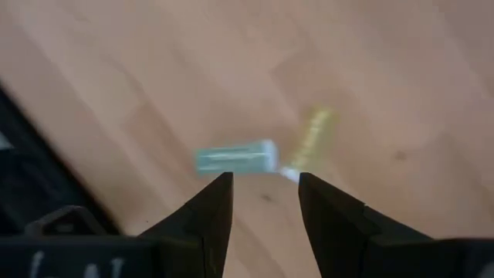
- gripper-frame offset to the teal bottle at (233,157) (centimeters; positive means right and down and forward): (-2.1, 2.6, 8.3)
